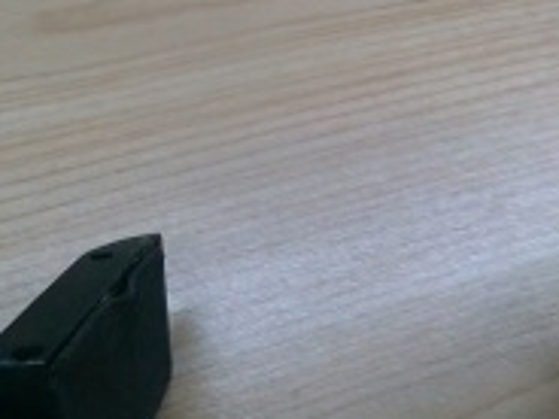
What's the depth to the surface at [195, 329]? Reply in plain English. The camera is separated from the surface at [195, 329] by 0.107 metres.
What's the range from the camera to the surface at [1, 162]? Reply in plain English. In camera coordinates, the surface at [1, 162] has a depth of 0.123 metres.
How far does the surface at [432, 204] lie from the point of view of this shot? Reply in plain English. The camera sees the surface at [432, 204] at a depth of 0.117 metres.
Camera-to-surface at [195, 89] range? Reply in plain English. From the lens, the surface at [195, 89] is about 0.130 metres away.
